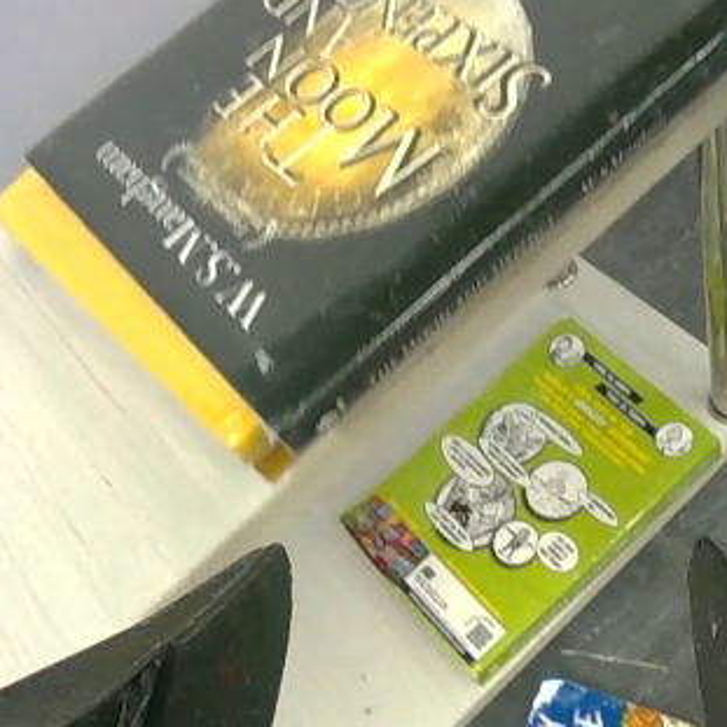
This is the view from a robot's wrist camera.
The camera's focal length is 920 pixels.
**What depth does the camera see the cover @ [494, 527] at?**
The camera is 54 cm from the cover @ [494, 527].

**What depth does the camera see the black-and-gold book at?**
The camera is 26 cm from the black-and-gold book.

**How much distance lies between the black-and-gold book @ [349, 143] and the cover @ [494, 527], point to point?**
Best guess: 32 cm.

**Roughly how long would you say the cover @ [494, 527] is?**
Probably 19 cm.

